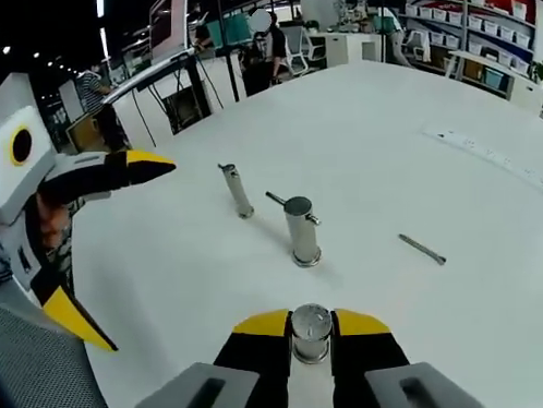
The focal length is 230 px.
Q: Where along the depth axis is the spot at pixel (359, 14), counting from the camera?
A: Close to 3.022 metres.
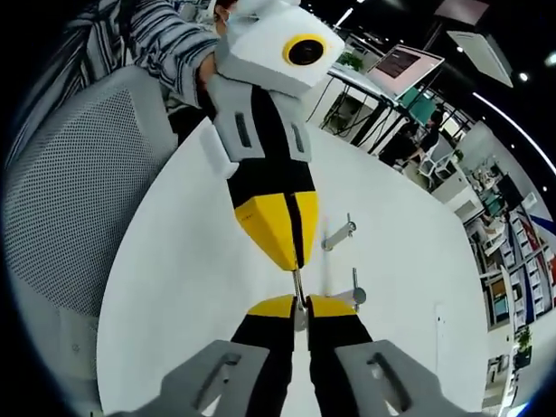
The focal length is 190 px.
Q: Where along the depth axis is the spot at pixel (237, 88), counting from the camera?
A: Close to 0.104 metres.
